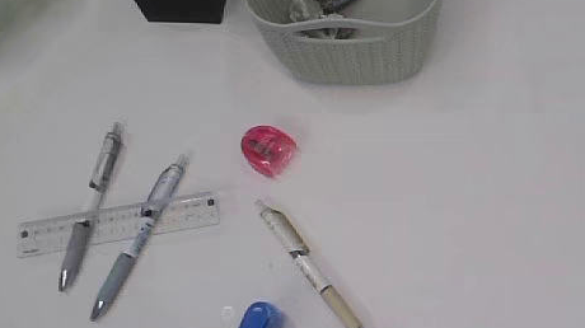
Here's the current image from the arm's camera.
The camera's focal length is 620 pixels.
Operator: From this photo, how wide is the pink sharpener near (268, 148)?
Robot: I'd put it at 1.6 inches.
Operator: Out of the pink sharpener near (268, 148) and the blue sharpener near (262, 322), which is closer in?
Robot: The blue sharpener is the nearer one.
